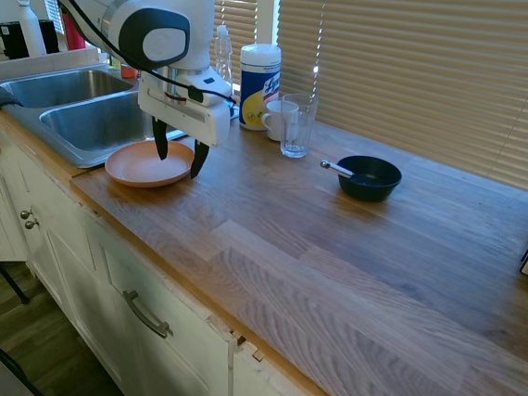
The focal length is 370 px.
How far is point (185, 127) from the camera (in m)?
0.65
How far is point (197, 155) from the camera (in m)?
0.67
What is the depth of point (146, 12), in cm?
47.1
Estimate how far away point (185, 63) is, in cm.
56.8
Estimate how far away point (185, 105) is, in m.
0.63
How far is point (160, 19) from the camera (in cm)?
47.9
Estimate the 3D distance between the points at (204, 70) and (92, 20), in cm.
17.6
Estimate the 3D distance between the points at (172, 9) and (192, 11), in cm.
3.4
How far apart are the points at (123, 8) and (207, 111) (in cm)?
18.9
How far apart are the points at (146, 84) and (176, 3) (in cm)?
19.2
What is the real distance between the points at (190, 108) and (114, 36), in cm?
17.9
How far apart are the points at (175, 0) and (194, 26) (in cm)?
4.7
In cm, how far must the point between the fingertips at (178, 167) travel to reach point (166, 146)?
4.8
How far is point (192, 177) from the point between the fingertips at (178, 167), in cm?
4.8
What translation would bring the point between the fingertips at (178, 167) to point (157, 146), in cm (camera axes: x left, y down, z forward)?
4.0, -4.1, -0.5
